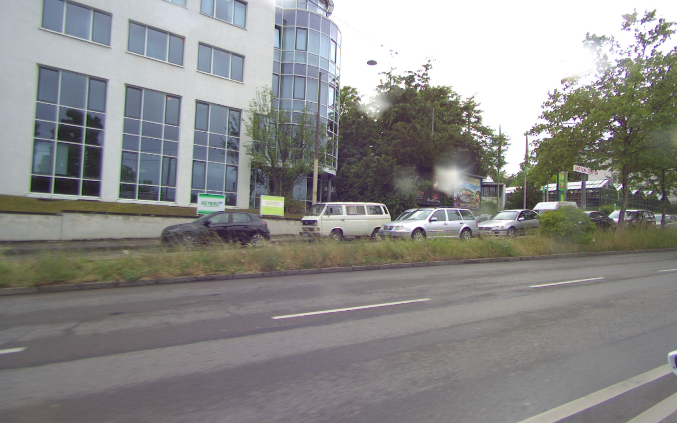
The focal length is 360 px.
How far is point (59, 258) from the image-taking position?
293 inches

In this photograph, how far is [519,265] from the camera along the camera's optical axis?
36.4 ft

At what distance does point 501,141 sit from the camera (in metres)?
33.0

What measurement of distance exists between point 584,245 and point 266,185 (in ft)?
63.0

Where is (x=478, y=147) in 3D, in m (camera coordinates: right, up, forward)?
(11.78, 5.16, 30.09)

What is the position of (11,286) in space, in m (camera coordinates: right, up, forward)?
(-6.09, -1.34, 6.65)

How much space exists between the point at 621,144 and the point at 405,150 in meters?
12.0

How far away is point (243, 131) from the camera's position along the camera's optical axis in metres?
22.9

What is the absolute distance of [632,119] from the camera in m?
14.6

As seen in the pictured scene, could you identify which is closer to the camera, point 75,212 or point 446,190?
point 75,212

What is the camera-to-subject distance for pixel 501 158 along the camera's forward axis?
1295 inches

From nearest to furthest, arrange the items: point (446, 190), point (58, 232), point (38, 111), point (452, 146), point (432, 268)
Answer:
point (432, 268) → point (58, 232) → point (38, 111) → point (452, 146) → point (446, 190)

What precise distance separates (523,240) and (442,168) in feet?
43.3

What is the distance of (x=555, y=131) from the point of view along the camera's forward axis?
20.7m

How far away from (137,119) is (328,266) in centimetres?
1599

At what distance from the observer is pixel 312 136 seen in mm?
23445

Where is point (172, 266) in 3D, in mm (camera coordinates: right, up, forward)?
(-3805, -1223, 8192)

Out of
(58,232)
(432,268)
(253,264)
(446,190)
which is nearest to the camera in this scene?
(253,264)

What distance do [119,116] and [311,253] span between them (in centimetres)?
1552

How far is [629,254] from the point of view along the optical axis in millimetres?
14581

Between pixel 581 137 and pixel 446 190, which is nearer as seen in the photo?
pixel 581 137

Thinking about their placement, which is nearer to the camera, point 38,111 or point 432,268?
point 432,268

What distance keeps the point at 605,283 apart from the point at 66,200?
2013 centimetres
